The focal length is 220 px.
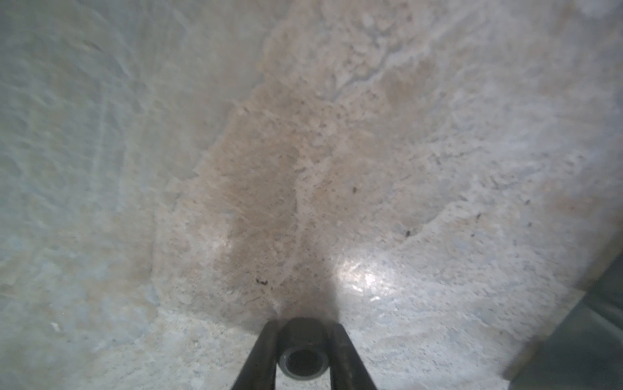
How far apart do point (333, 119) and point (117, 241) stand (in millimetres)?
84

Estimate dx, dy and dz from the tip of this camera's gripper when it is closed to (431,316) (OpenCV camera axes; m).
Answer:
(0.058, -0.006, 0.002)

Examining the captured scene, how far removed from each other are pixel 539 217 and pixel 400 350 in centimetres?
7.7

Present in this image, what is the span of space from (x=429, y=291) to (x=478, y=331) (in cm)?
3.7

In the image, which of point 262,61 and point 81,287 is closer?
point 262,61

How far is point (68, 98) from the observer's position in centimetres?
6.1

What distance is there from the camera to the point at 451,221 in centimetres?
8.0

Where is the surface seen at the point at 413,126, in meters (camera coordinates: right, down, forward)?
(0.035, -0.023, 0.067)

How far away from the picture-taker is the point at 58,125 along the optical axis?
2.50 inches

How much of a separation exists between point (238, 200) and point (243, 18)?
0.047 metres

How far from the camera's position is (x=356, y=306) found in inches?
3.65

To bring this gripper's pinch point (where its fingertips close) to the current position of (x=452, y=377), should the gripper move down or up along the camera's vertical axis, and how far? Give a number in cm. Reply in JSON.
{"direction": "down", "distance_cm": 3.2}

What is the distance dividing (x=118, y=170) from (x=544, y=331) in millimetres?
188

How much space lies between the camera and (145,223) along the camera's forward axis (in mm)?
76

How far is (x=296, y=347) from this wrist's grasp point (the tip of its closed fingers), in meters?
0.010

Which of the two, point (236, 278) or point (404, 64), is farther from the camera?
point (236, 278)

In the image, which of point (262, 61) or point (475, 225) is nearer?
point (262, 61)

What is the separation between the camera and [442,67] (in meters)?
0.062

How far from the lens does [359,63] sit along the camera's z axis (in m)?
0.061

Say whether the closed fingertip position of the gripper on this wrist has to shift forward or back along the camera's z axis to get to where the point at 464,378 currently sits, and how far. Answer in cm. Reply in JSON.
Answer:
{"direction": "forward", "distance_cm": 1.9}

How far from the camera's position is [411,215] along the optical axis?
78mm

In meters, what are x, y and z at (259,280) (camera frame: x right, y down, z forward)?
(-0.017, 0.027, 0.086)

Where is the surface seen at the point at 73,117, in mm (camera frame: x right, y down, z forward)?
(-66, -24, 63)

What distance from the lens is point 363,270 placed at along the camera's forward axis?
0.086 m

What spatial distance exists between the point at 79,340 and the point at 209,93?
11.5 centimetres
